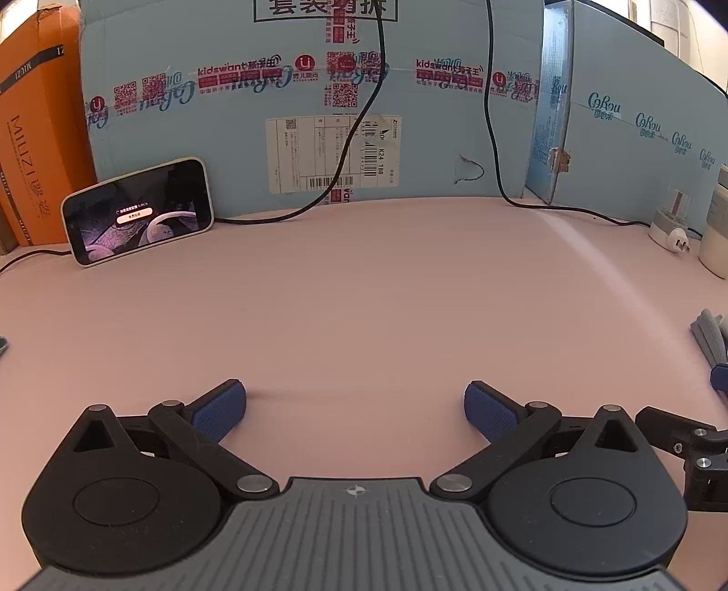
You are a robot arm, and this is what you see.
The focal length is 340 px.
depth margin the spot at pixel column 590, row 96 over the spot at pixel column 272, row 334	8.2 centimetres
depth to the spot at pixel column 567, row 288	22.7 centimetres
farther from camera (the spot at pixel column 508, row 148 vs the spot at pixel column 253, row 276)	the spot at pixel column 508, row 148
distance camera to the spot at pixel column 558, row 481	5.4 centimetres
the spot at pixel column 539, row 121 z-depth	34.3 centimetres
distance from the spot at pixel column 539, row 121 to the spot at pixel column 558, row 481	44.2 centimetres
